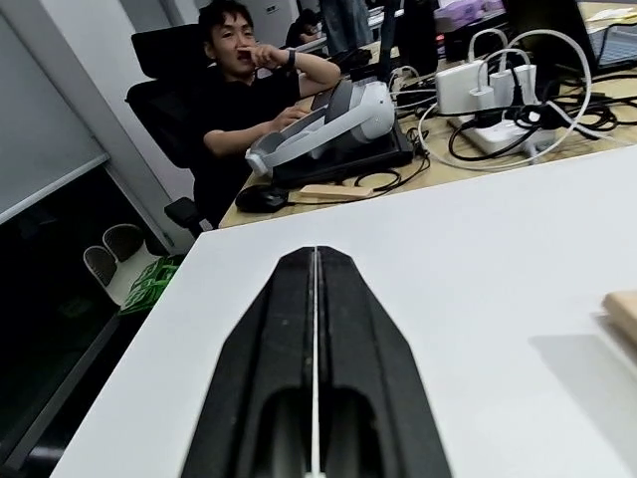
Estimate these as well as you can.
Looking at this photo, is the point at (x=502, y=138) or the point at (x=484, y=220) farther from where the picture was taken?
The point at (x=502, y=138)
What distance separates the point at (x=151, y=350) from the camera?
333 millimeters
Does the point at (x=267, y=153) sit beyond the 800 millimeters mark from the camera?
No
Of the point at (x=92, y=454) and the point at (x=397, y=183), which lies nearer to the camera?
The point at (x=92, y=454)
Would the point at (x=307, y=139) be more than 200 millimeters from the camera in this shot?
Yes
